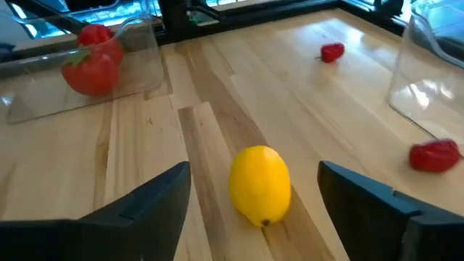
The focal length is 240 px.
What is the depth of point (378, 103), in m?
0.295
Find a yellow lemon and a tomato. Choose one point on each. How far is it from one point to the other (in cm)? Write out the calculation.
Yellow lemon: pixel (259, 185), depth ≈ 17.7 cm
Tomato: pixel (90, 69), depth ≈ 31.0 cm
Offset across the image ≈ 24.5 cm
Depth offset = 31.0 − 17.7 = 13.3 cm
Straight-line distance = √(offset across the image² + depth offset²) = √(24.5² + 13.3²) = 27.9 cm
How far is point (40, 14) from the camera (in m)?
0.390
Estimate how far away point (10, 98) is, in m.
0.344
